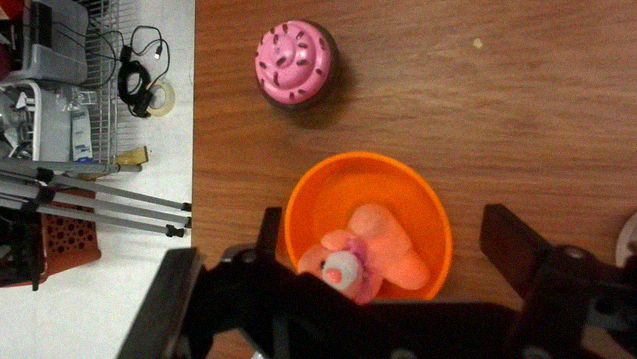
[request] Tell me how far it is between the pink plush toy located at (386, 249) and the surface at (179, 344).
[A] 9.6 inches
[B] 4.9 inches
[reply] B
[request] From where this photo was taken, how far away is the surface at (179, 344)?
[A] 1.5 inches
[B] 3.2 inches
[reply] B
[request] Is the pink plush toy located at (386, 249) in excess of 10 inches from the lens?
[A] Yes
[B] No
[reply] B
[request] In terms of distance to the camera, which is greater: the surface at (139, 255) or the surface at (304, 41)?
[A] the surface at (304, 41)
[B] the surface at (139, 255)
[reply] B
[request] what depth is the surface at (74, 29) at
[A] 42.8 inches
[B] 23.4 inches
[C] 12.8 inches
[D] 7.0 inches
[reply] A
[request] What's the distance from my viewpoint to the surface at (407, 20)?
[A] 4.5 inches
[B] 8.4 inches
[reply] B
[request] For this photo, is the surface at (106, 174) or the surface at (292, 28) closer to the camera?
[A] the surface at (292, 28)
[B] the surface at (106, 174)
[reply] A
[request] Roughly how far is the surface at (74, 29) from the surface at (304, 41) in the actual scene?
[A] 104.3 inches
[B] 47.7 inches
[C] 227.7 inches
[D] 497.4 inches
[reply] B
